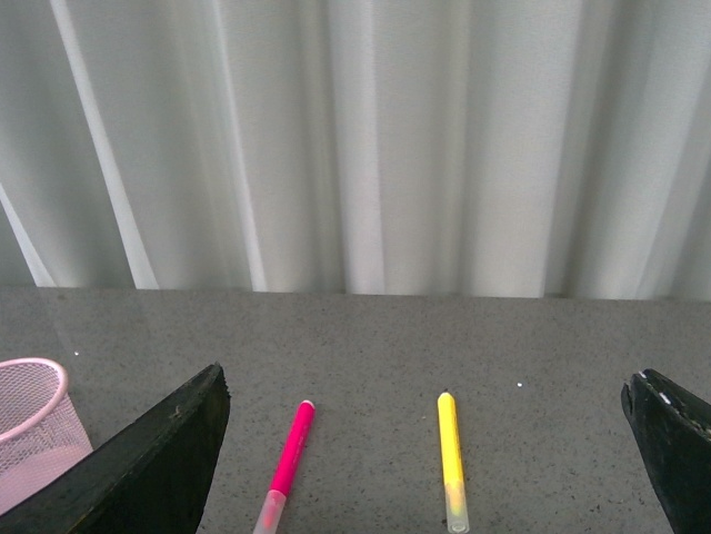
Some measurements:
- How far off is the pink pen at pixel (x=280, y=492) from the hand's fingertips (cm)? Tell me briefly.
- 31.3 centimetres away.
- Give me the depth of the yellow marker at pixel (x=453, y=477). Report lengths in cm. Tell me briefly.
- Maybe 37.5 centimetres.
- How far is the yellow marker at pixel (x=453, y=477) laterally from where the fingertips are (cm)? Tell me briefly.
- About 4.4 centimetres right, I think.
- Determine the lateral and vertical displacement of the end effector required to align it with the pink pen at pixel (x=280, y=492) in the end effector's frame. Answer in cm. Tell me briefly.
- Shift 8.6 centimetres left and 25.5 centimetres down.
